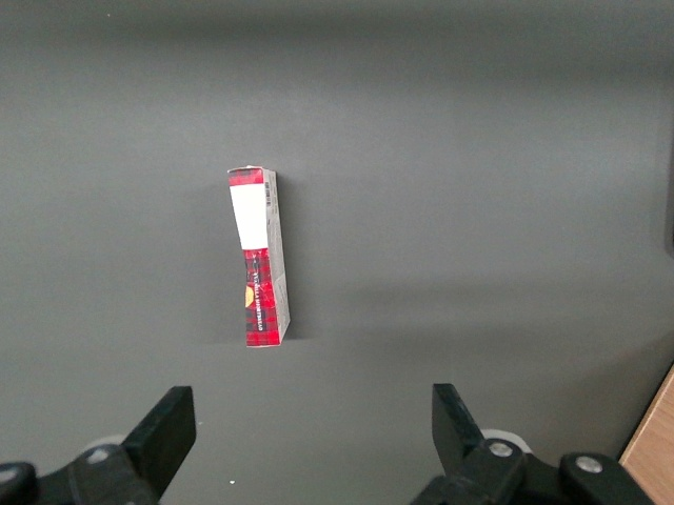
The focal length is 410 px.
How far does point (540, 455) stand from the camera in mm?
633

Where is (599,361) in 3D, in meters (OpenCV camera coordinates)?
(0.360, 0.144, 0.563)

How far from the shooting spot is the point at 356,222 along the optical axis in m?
0.53

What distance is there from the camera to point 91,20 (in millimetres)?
482

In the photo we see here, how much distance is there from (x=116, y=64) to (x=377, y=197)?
0.36m

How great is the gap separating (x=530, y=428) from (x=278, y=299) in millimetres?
421

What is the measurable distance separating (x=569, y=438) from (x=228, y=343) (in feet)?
1.70

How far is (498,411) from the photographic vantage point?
584mm

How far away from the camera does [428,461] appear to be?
626 millimetres

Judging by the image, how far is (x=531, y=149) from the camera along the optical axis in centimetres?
50.8

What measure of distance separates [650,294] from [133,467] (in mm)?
647

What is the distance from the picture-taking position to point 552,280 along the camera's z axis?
1.774 ft

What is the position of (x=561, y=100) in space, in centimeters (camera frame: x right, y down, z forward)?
(27.2, -19.3, 49.7)

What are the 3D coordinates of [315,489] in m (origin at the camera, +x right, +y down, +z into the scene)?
(-0.037, 0.348, 0.610)

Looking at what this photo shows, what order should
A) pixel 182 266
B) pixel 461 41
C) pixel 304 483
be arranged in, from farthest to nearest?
pixel 304 483 > pixel 182 266 > pixel 461 41

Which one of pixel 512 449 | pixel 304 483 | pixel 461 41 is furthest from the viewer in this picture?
pixel 304 483

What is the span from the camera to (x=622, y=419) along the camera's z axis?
0.59m

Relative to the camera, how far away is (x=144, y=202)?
1.708 feet

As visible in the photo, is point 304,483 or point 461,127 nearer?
point 461,127

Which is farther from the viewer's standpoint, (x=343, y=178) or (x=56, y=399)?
(x=56, y=399)

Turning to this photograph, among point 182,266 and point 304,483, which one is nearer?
point 182,266

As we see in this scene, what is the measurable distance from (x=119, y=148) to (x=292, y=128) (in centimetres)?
21.8

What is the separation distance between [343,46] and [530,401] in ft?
1.76
